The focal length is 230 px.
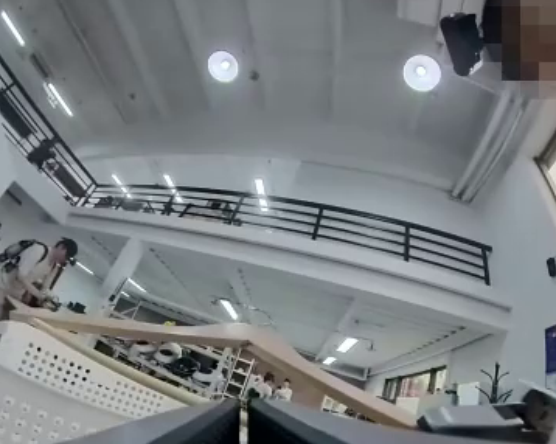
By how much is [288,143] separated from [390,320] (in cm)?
366.5

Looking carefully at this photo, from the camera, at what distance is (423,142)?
4.422 meters

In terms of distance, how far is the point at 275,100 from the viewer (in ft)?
14.826

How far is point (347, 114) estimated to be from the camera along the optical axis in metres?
4.463

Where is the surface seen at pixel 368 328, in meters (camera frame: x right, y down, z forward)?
(1.801, 1.927, 4.098)

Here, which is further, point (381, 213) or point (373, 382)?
point (373, 382)

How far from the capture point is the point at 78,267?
13.436 ft

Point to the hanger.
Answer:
(266, 351)

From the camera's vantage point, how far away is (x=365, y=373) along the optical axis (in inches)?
223.77

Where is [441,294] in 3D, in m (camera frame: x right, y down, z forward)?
(2.120, 0.793, 2.675)

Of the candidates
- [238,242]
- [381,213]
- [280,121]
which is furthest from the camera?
[280,121]

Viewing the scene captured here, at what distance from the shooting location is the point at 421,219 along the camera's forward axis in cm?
370.6

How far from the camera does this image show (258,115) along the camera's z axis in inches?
190.13

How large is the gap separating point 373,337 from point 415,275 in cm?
236.1

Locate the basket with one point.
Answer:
[33, 388]

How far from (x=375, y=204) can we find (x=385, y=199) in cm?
23.2

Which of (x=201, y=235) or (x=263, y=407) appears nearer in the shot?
(x=263, y=407)

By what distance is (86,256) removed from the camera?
4226 millimetres

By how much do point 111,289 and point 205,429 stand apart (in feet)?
12.160
